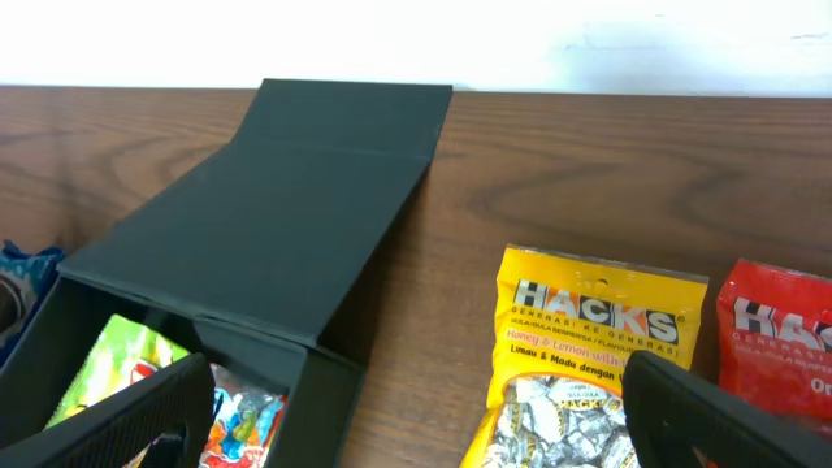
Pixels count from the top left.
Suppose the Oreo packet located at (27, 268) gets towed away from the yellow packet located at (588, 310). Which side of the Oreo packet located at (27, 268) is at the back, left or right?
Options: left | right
right
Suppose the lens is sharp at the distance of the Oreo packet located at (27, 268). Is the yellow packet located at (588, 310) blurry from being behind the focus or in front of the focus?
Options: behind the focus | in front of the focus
in front of the focus
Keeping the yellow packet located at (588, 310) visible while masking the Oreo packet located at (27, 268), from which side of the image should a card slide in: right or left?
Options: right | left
left
